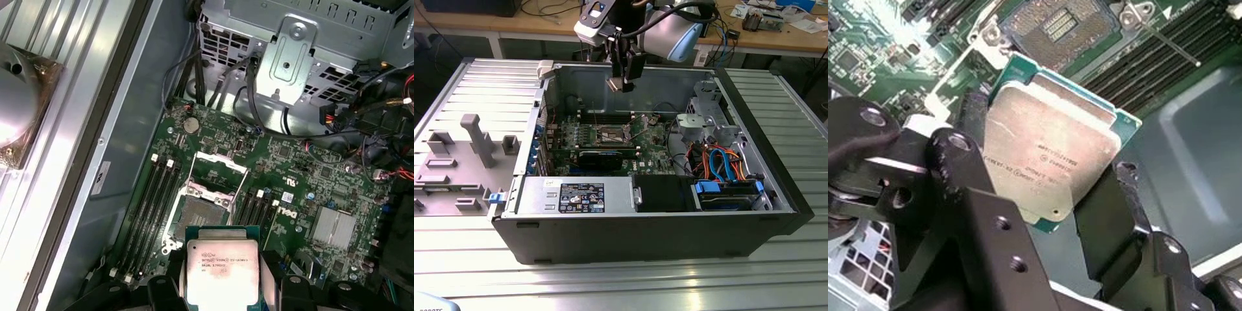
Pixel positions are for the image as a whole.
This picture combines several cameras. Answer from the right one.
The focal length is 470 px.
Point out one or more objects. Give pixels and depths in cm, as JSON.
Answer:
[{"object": "cpu", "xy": [1049, 158], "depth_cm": 15.0}]

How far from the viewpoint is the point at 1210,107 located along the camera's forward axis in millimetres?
306

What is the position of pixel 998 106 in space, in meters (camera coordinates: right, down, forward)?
(-0.011, -0.015, 0.144)

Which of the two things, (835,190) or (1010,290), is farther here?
(835,190)

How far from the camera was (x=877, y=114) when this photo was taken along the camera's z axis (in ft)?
0.351

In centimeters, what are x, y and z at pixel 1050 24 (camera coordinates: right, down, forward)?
(1.0, -8.2, 30.0)

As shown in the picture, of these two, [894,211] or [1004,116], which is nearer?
[894,211]

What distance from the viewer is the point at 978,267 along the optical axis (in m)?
0.076

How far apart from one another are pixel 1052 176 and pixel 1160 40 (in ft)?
0.611

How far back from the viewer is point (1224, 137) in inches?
10.95

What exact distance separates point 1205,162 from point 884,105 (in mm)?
213

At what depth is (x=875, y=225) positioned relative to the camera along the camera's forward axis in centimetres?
36.5

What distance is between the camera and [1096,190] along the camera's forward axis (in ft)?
0.501

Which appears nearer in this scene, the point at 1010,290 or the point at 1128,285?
the point at 1010,290

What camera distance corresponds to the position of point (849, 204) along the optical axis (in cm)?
10.5

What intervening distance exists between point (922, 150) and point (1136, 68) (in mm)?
227

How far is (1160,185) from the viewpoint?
281 millimetres

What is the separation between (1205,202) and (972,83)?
0.166 meters
